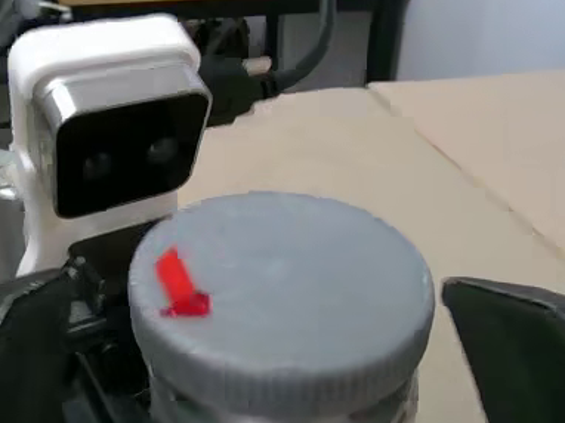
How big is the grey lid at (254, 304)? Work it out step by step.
Actual span: about 4.6 cm
Opposite edges: (130, 304), (432, 304)
Span in the image = 432 - 130 = 302 px
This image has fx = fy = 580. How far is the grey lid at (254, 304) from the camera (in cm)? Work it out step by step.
Distance = focal length * actual span / span in the image = 580 * 4.6 / 302 = 8.8 cm
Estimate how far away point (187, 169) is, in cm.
16.3
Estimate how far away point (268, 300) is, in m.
0.087
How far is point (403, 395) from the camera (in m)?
0.087
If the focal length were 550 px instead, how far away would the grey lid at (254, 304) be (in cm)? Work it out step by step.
Distance = focal length * actual span / span in the image = 550 * 4.6 / 302 = 8.4 cm
